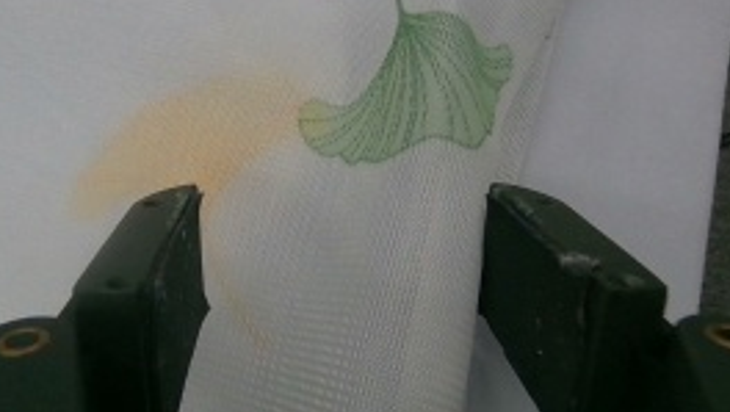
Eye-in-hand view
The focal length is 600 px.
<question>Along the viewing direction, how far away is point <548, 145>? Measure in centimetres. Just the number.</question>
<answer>12.7</answer>
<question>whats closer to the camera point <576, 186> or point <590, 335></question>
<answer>point <590, 335></answer>
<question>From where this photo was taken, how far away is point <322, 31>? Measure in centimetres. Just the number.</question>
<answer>13.5</answer>
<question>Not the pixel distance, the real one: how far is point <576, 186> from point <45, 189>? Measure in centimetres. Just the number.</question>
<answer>11.1</answer>
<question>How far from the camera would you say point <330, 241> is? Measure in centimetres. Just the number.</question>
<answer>11.7</answer>
